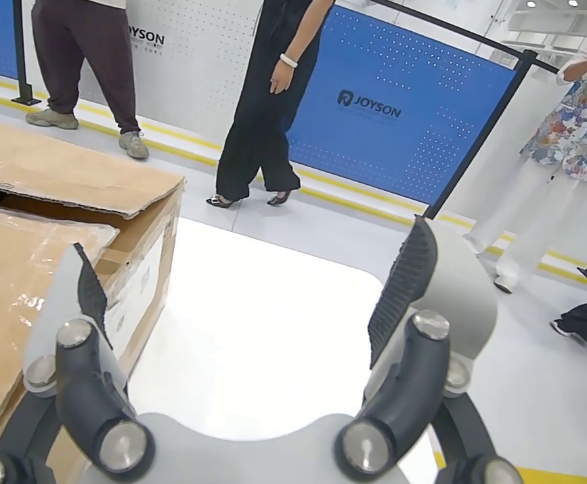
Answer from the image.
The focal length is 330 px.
Pixel x=205, y=20 sits 5.7 feet from the camera.
The range from the camera to pixel x=136, y=253 is 0.7 feet.
In camera coordinates, pixel x=124, y=201 has a depth of 0.6 feet.
From where the picture was taken, pixel x=386, y=137 is about 6.9 feet away.
Relative to the camera, pixel x=342, y=66 sits at a depth of 6.1 feet.
